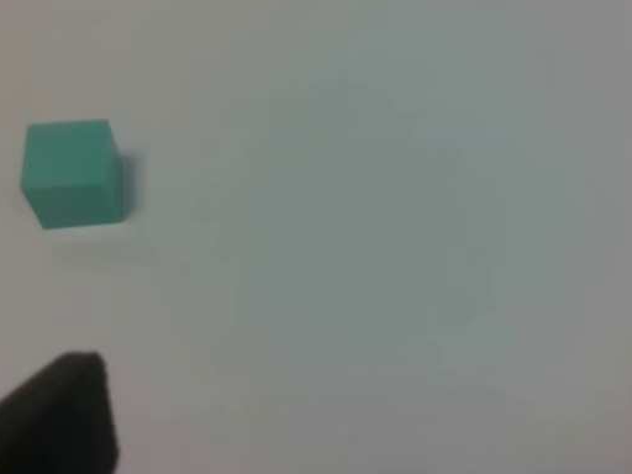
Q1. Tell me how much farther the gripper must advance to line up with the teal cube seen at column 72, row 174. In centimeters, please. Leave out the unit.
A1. 26.0

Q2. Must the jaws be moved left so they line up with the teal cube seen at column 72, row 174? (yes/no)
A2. Yes.

